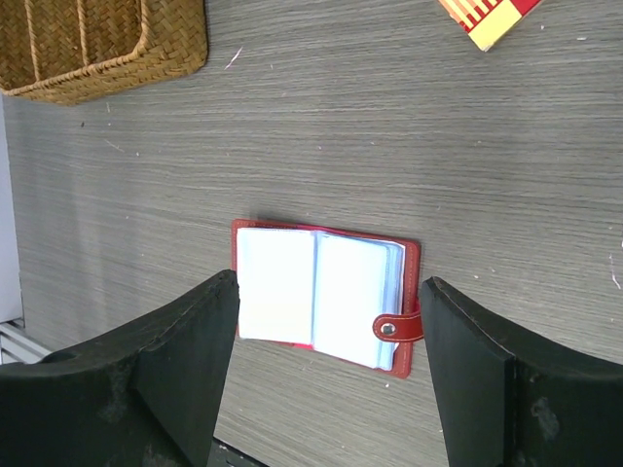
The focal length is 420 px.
Work out how far the spot at [355, 377] is from the camera's viewpoint. In inches, please. Return JSON. Answer: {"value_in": 13.2}
Say the depth of the spot at [1, 347]. In inches, please. Return JSON. Answer: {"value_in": 28.4}
distance from the spot at [1, 347] to the spot at [148, 289], in inches? Return JSON. Answer: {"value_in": 17.1}
Can you tell how far the spot at [529, 63] is from the camera, in inches? Return JSON. Answer: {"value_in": 9.3}
How far do you reckon the spot at [529, 63] is from the spot at [570, 105], in inches? Return JSON. Answer: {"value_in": 1.3}
Given the spot at [570, 105] and the spot at [234, 23], return the one closer to the camera. Return JSON. Answer: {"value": "spot at [570, 105]"}
